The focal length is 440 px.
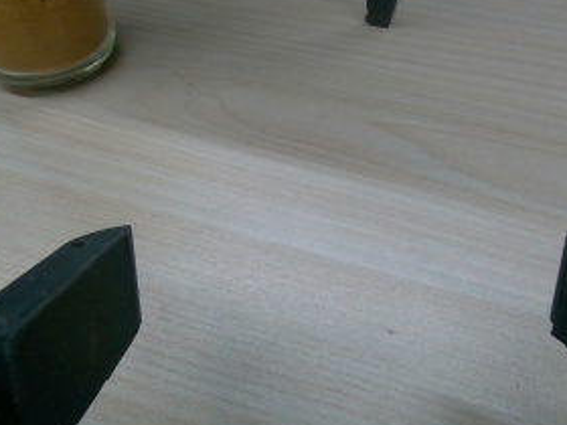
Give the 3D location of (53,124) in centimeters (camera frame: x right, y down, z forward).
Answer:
(-13.1, -5.0, 25.7)

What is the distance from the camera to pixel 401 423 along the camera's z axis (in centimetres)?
15.2

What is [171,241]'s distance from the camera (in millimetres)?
203

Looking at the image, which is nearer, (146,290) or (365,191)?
(146,290)

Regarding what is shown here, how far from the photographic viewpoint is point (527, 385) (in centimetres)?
15.9

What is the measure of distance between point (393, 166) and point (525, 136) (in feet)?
0.279

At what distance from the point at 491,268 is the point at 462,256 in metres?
0.013

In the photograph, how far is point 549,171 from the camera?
23.0 centimetres

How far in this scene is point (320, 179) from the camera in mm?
228

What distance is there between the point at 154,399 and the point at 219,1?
1.001ft

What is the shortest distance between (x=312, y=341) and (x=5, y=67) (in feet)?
0.781

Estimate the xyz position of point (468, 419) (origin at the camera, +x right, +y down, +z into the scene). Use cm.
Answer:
(6.6, 7.4, 15.2)

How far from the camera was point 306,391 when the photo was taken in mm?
160

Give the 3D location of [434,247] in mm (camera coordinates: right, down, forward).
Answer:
(70, 16, 200)

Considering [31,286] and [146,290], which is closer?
[31,286]

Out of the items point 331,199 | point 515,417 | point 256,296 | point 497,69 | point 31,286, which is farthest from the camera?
point 497,69

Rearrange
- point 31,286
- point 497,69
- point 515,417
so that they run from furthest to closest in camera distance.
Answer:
point 497,69 → point 515,417 → point 31,286

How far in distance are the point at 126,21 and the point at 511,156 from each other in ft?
0.928

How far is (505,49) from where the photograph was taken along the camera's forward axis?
1.006 feet

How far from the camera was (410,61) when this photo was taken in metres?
0.297

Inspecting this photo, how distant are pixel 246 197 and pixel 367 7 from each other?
19.4cm

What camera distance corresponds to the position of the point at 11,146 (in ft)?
0.802

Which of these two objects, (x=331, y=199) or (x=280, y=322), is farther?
(x=331, y=199)
